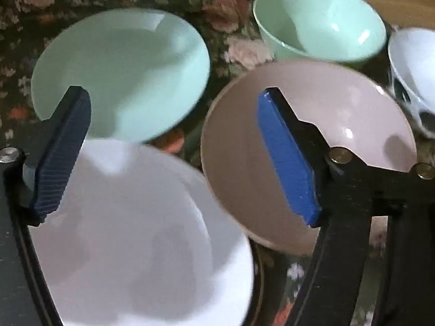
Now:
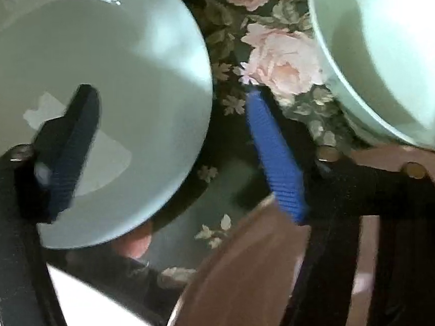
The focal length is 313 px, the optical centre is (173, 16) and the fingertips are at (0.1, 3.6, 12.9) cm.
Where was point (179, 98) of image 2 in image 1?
[192, 72]
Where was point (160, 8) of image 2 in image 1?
[178, 29]
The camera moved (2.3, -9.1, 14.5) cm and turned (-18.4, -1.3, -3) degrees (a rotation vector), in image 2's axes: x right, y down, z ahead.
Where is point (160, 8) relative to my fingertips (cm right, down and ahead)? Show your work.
Same point in image 1: (178, 29)
Lens distortion: small
Corrected for the turn = (178, 29) rotated by (18.4, 1.3, 3) degrees = (188, -73)
Parallax in y = -73 − 8 = -81 px
Pixels from centre = -73 − 16 = -89 px
Depth = (focal length × move down − pixels from centre × move ahead) ÷ parallax = (313 × (-9.1) − (-89) × 14.5) ÷ (-81) = (-2848.3 − (-1290.5)) ÷ (-81) = -1557.8 ÷ (-81) = 19.2 cm
Right of the camera = (x − centre x) × depth ÷ focal length = (160 − 173) × 19.2 ÷ 313 = -0.8 cm
Down from the camera = (y − centre y) × depth ÷ focal length = (8 − 16) × 19.2 ÷ 313 = -0.5 cm
Offset = (right, down, depth) − fingertips = (-0.8, -0.5, 19.2) − (0.1, 3.6, 12.9) = (-0.9, -4.1, 6.3) cm
Would the fingertips close on that exact spot? no
